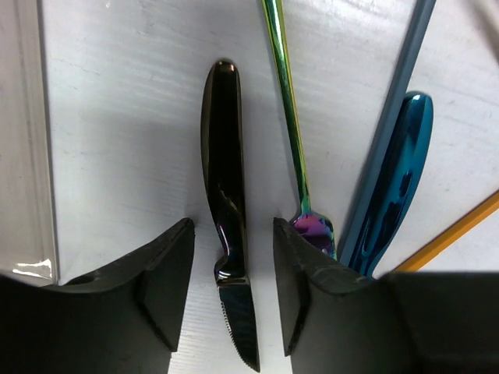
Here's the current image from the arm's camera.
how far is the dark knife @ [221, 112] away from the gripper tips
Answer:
0.058 meters in a straight line.
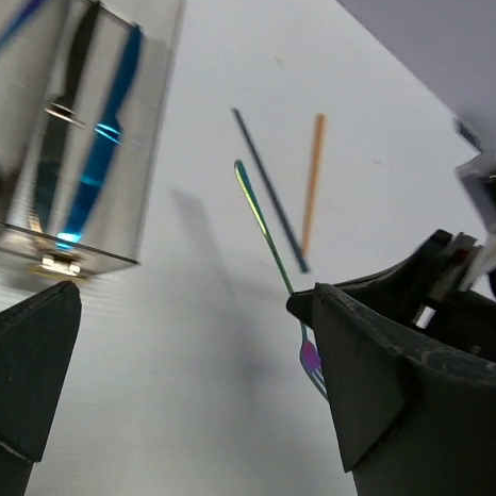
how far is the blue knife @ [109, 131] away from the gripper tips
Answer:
0.225 meters in a straight line.
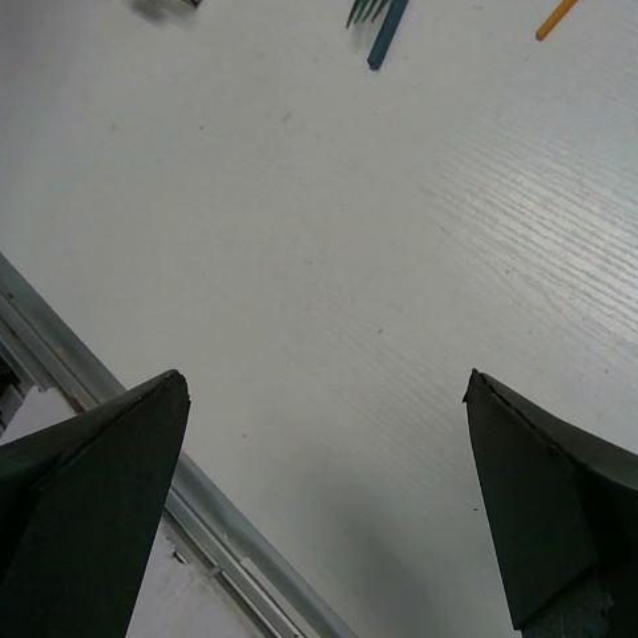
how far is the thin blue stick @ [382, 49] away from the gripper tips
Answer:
0.224 meters in a straight line.
